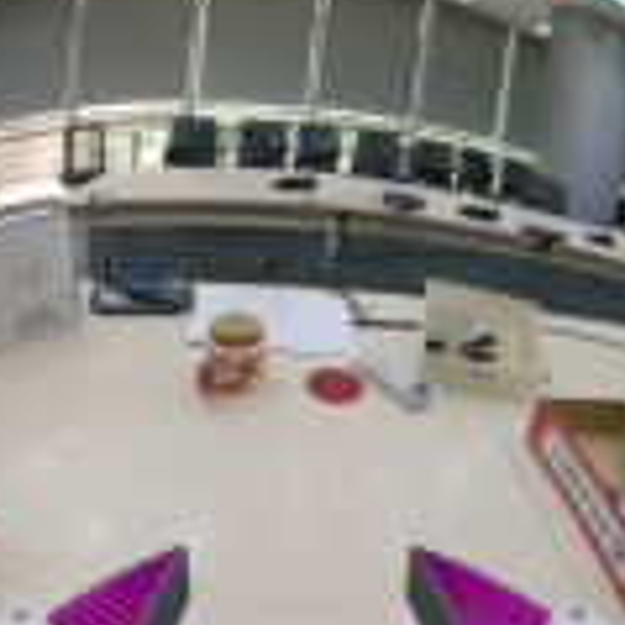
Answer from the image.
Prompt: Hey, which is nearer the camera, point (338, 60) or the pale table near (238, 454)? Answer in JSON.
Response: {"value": "pale table near (238, 454)"}

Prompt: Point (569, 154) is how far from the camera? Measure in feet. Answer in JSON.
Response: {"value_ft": 12.7}

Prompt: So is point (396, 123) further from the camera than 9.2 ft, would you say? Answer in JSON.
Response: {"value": true}

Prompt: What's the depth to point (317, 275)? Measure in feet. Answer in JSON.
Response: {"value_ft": 8.3}

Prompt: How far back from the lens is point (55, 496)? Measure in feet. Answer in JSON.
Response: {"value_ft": 1.4}

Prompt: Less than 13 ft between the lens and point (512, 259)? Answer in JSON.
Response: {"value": true}

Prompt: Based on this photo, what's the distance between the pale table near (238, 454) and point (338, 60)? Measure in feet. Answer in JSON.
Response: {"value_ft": 17.8}

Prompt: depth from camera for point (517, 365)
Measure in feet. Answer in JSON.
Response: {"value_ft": 2.4}

